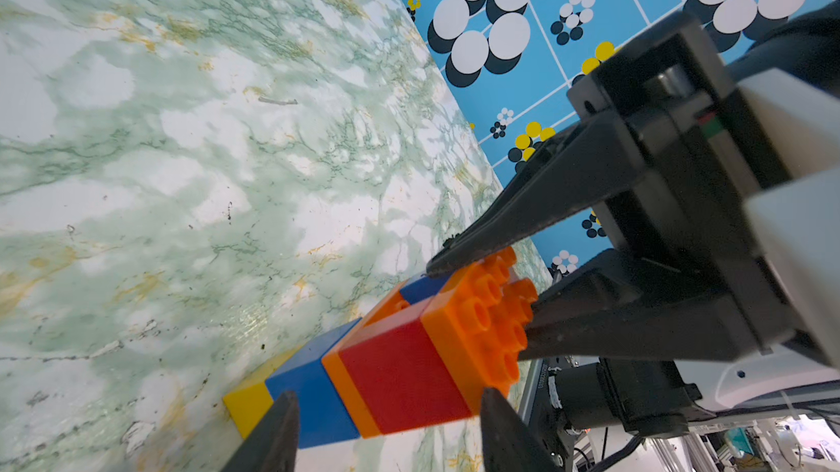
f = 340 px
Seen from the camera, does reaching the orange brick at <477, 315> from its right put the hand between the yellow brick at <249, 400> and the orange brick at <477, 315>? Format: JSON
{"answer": "no"}

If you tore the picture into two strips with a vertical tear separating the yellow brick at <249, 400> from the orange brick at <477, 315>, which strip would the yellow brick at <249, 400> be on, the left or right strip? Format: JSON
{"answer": "left"}

